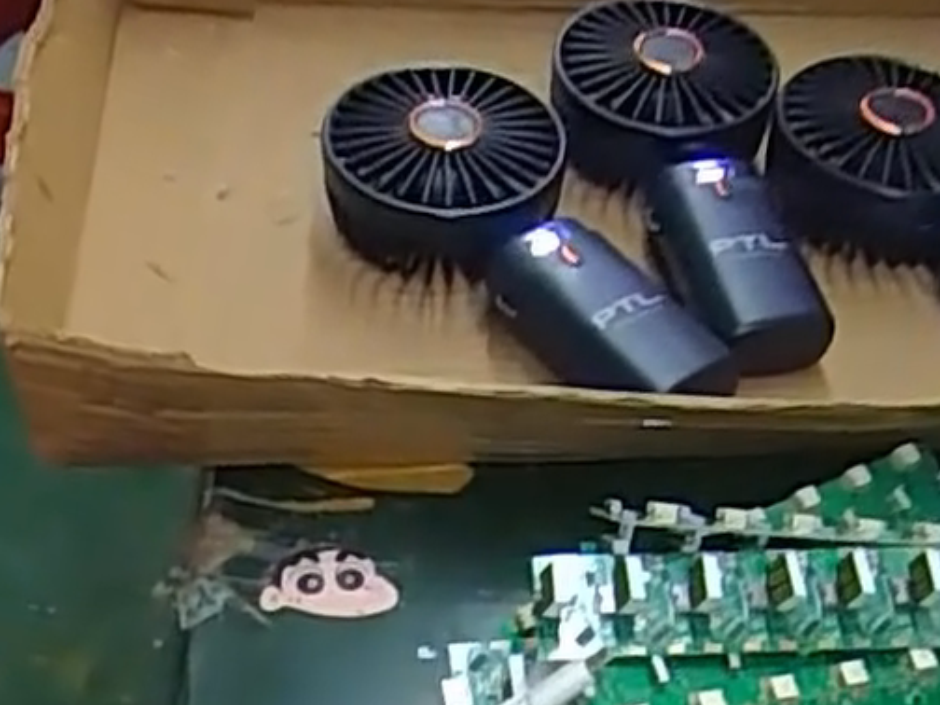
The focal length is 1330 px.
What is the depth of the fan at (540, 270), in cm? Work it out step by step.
Edge pixels: (323, 118), (739, 379)
Physical size ≈ 17.9 cm
Size in pixels = √((739 - 323)² + (379 - 118)²) = 491 px
Depth = focal length × physical size / size in pixels = 1330 × 17.9 / 491 = 48.5 cm
